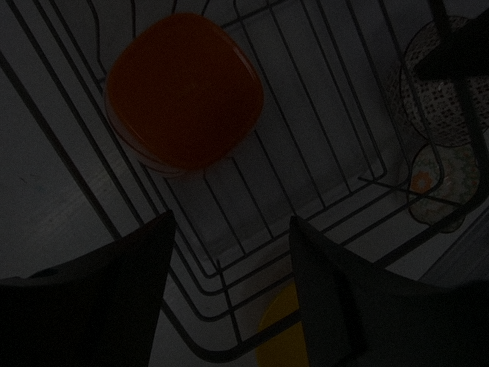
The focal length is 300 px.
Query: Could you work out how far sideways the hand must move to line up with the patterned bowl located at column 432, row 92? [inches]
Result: 7.3 in right.
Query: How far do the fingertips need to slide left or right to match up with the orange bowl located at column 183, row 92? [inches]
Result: 1.2 in left.
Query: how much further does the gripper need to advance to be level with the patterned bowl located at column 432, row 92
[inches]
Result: Approximately 6.8 in.
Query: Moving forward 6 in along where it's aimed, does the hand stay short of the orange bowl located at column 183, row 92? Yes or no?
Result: No.
